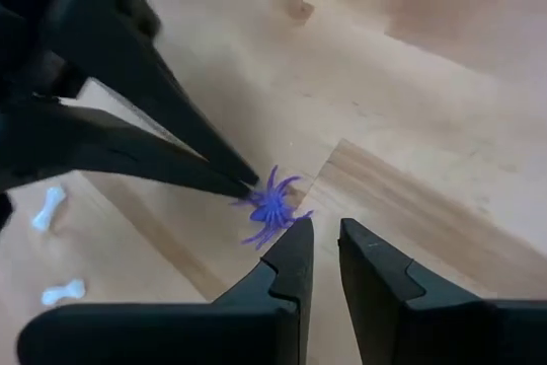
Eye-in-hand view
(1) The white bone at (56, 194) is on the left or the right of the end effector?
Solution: left
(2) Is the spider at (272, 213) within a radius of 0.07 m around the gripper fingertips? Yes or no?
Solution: yes
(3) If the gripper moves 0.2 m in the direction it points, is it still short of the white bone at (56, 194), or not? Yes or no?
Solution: no
